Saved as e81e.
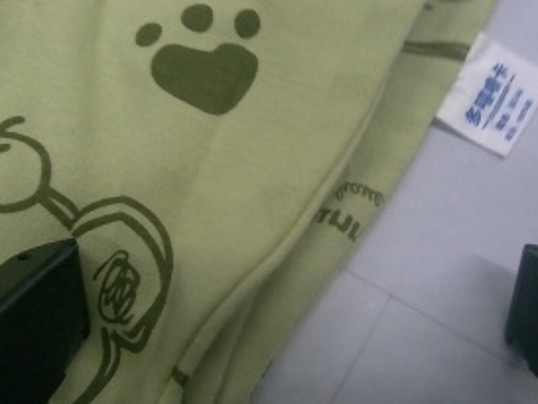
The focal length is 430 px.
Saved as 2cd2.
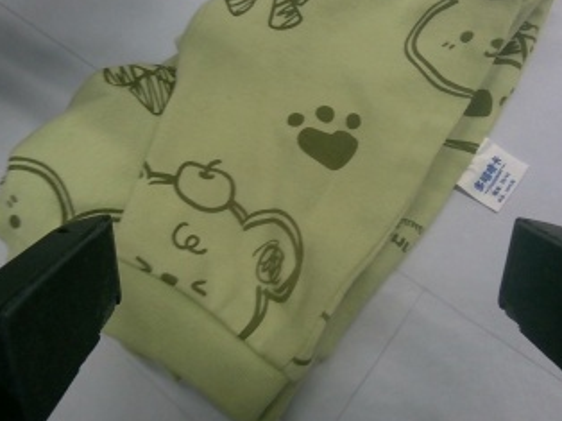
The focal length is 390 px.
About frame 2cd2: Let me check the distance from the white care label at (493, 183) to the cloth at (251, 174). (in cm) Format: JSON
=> {"value_cm": 10.0}
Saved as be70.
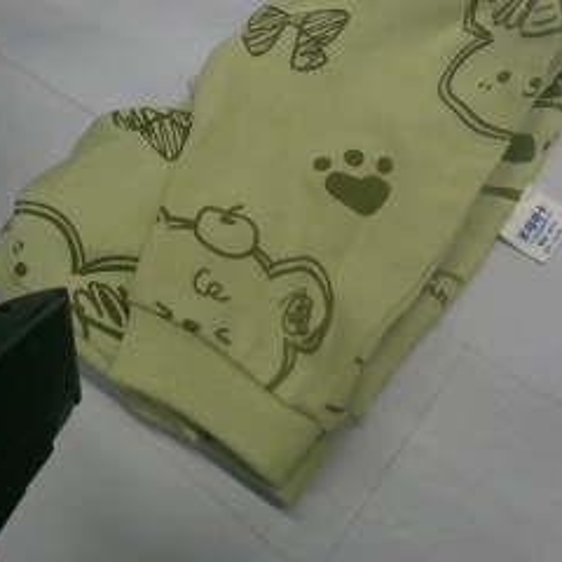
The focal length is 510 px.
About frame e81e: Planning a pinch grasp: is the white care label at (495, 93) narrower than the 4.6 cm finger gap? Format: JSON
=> {"value": true}
